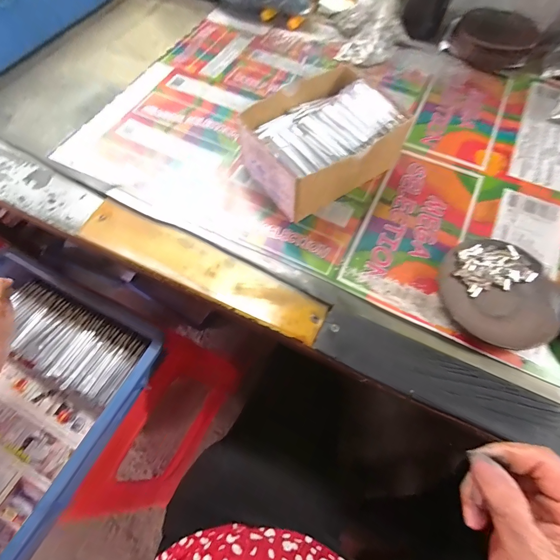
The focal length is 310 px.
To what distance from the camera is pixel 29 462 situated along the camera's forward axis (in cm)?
39.5

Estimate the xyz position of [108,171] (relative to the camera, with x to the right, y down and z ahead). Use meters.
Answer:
(-0.210, -0.133, 0.385)

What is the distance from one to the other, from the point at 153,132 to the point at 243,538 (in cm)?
50.0

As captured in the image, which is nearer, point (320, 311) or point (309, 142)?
point (320, 311)

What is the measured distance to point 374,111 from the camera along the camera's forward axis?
35.5cm

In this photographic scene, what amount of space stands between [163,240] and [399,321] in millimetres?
263

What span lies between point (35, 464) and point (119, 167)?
38.7 cm

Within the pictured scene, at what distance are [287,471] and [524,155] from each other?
655 millimetres

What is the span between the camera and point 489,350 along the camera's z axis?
29.6 cm

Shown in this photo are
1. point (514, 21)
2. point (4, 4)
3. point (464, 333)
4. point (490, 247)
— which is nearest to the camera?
point (464, 333)

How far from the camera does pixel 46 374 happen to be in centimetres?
40.9

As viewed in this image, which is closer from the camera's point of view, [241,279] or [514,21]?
[241,279]

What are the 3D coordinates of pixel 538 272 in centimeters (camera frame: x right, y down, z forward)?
(26.3, -0.7, 31.9)

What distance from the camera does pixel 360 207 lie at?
372mm

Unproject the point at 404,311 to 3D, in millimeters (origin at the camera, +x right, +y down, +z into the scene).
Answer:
(124, 32, 313)

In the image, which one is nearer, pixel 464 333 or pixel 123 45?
pixel 464 333

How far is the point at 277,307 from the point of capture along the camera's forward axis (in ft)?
1.04

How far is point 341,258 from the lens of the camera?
0.34 meters

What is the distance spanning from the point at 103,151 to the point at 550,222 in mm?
549

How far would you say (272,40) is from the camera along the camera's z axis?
514 mm

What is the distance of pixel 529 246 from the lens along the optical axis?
0.35 meters

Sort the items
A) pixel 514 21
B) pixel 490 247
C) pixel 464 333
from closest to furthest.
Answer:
pixel 464 333, pixel 490 247, pixel 514 21

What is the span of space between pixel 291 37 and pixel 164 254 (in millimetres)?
442
